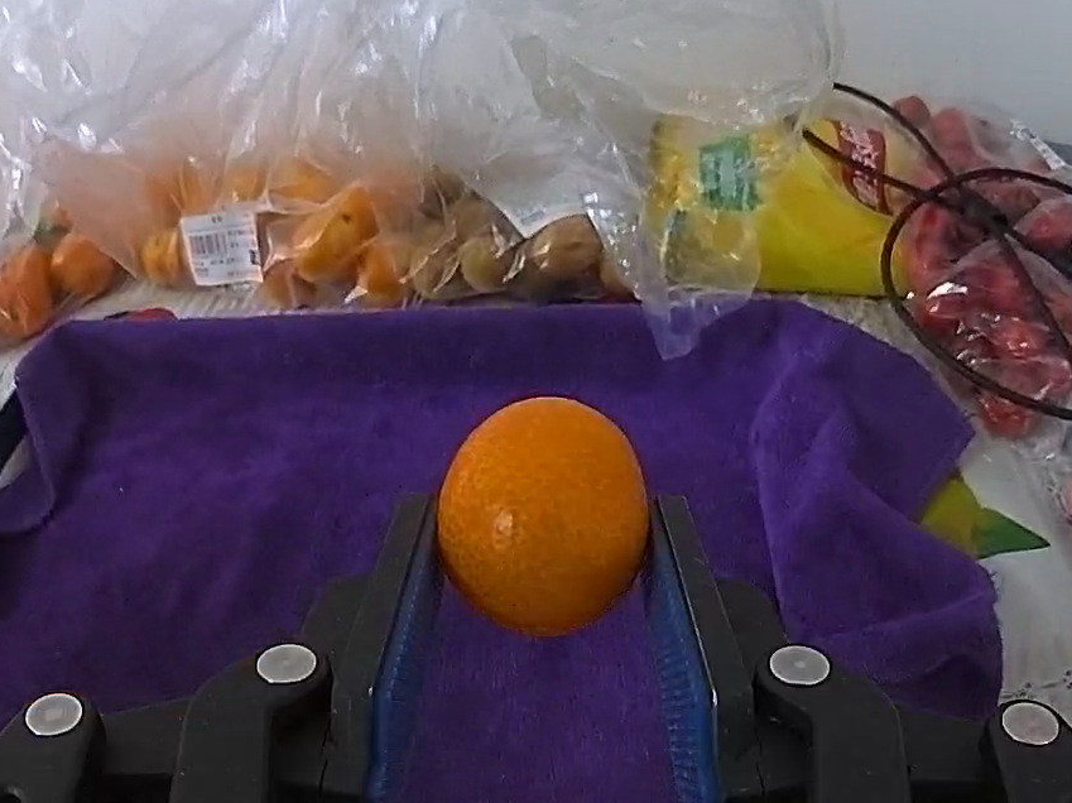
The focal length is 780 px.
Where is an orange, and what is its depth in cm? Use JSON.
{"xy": [544, 495], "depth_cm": 10.4}
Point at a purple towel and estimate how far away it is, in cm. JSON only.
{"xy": [208, 472], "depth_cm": 27.9}
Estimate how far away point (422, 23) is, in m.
0.253
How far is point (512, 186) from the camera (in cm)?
34.6
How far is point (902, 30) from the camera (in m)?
0.380
